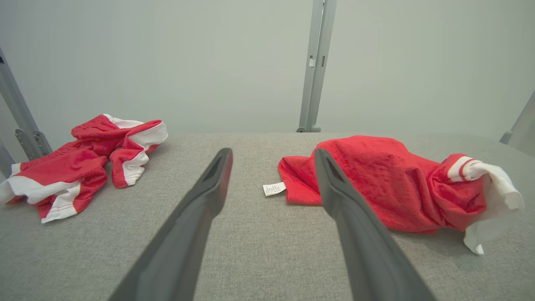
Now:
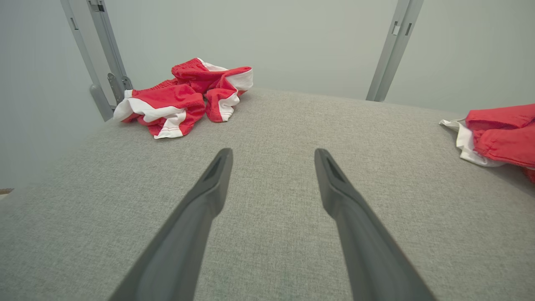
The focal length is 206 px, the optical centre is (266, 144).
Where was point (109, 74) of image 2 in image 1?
[17, 130]
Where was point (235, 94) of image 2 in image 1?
[142, 153]
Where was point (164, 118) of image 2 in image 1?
[54, 196]
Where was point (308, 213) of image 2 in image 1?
[213, 288]
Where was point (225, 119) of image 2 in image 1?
[131, 183]
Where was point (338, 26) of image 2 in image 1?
[259, 63]
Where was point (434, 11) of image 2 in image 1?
[341, 44]
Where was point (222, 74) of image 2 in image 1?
[126, 133]
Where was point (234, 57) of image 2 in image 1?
[161, 99]
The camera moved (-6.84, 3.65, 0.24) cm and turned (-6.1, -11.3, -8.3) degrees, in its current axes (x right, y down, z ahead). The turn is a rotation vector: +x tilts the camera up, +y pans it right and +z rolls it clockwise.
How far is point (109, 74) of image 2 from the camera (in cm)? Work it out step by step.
Match in image 1: (17, 130)
Lens distortion: too large to triangulate
Estimated depth ≈ 71.4 cm
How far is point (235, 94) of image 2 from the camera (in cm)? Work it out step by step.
Match in image 1: (142, 153)
Lens distortion: small
Corrected for the turn = (142, 153) rotated by (6.1, 11.3, 8.3) degrees = (193, 118)
Shift in x = 193 - 235 = -42 px
Pixels from centre = 193 - 266 = -73 px
Depth = (focal length * move right - pixels from centre * move ahead) / shift = (206 * (-6.84) - (-73) * 0.24) / (-42) = (-1409.04 - (-17.52)) / (-42) = -1391.52 / (-42) = 33.1 cm
